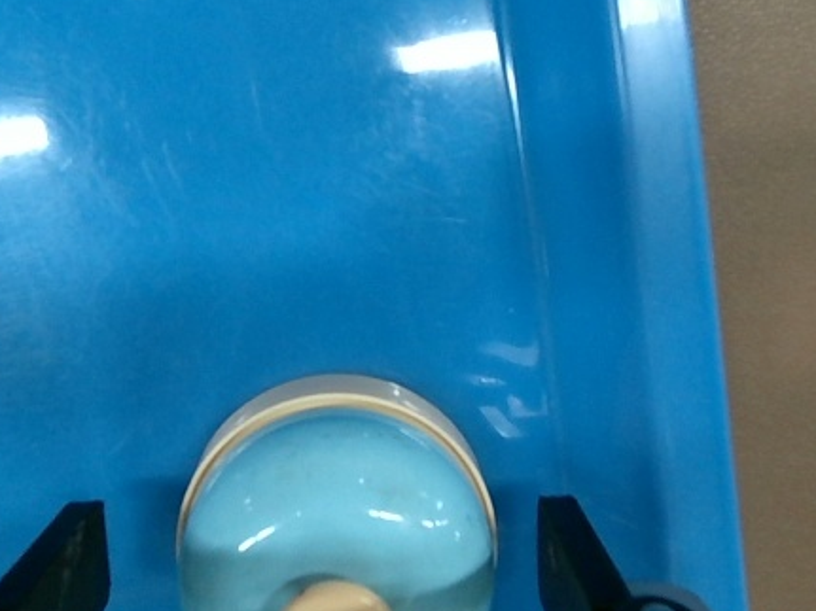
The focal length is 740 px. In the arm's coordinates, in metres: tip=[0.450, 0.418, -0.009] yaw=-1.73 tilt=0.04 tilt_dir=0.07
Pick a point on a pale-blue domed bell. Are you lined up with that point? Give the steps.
Pale-blue domed bell: at (339, 547)
Going straight down, the gripper lands at: (321, 511)
Error right in the picture: about 0.006 m
Error up in the picture: about 0.012 m (measured parallel to the ground, though from here the point appears below the landing spot)
Picture right, in the arm's axes = (cos(yaw), sin(yaw)) = (cos(-1.73), sin(-1.73)) = (-0.159, -0.987)
Picture up, in the arm's axes = (-sin(yaw), cos(yaw)) = (0.987, -0.159)
Move = error right * picture right + error up * picture up = 0.006 * (-0.159, -0.987) + 0.012 * (0.987, -0.159) = (0.011, -0.008) m
New position = tip + move = (0.450, 0.418) + (0.011, -0.008) = (0.461, 0.410) m
Length of the move = sqrt(0.011^2 + (-0.008)^2) = 0.014 m
Lined up (within 0.02 m)? 0.014 < 0.02, so yes
